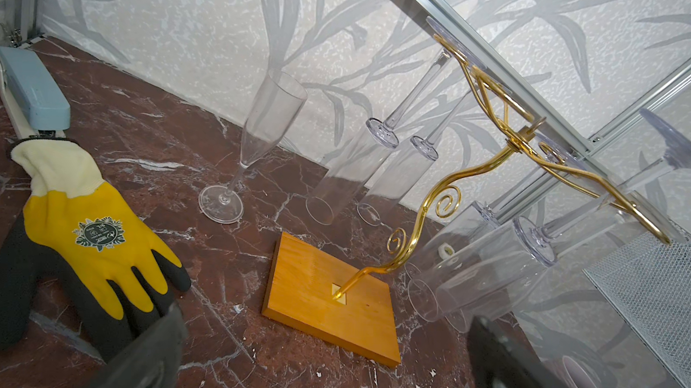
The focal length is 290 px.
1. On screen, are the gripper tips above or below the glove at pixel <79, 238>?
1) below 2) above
1)
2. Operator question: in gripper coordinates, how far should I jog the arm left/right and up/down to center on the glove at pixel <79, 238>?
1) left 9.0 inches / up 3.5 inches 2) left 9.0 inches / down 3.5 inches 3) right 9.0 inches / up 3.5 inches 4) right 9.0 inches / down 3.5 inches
2)
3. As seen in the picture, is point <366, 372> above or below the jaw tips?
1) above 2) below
2)
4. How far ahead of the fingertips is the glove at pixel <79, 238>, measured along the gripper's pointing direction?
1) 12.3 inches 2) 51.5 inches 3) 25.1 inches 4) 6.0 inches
4)
